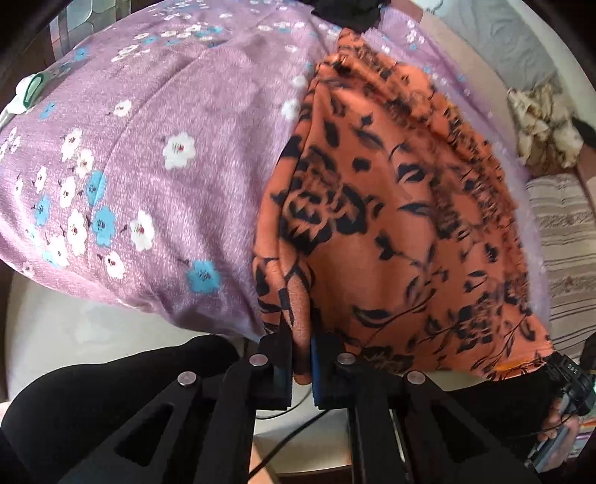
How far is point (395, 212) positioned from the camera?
144 millimetres

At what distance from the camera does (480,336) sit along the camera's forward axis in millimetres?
166

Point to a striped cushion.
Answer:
[562, 231]

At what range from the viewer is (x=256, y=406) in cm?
6.3

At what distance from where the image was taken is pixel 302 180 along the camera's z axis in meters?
0.119

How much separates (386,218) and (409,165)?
0.050 m

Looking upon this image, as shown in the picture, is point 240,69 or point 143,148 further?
point 240,69

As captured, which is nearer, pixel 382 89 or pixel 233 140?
pixel 233 140

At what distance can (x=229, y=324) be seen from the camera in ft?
0.442

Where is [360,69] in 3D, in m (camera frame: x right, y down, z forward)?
(0.072, -0.211, 0.187)

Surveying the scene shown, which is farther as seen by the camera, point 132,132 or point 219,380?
point 132,132

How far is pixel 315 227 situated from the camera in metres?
0.122

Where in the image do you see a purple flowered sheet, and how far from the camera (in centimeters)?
(148,148), 11.1 centimeters

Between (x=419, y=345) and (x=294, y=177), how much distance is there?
15.4 cm

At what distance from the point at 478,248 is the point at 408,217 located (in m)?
0.121

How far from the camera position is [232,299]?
0.123 m

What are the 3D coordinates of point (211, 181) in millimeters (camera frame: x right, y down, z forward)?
(-49, -42, 120)

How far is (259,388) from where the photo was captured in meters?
0.067

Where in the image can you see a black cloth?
(350, 14)
